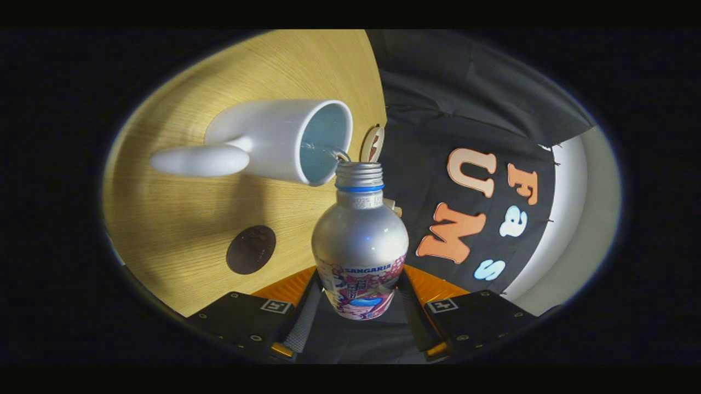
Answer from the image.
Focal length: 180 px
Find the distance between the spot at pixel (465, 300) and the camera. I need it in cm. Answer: That's 6.7 cm.
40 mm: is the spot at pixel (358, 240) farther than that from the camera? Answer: yep
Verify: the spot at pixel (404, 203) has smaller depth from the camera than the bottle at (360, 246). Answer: nope
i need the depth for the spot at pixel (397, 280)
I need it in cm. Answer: Close to 12.5 cm.
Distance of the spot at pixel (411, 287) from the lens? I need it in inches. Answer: Roughly 4.0 in.
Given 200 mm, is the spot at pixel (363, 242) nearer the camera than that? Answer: yep
